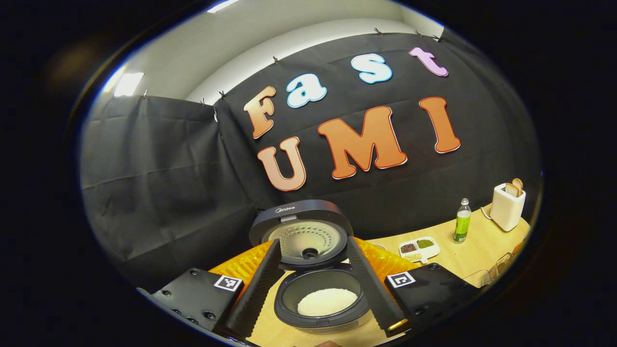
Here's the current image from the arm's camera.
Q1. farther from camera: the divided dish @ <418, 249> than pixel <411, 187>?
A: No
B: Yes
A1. A

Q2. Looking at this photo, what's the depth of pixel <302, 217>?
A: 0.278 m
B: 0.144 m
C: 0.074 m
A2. A

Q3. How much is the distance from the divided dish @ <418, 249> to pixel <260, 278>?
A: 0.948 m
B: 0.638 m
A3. B

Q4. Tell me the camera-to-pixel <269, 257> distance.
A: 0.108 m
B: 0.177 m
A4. A

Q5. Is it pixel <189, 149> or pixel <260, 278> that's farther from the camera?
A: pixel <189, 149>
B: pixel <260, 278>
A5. A

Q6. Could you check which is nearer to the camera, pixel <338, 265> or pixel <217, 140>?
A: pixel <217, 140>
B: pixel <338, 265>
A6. B

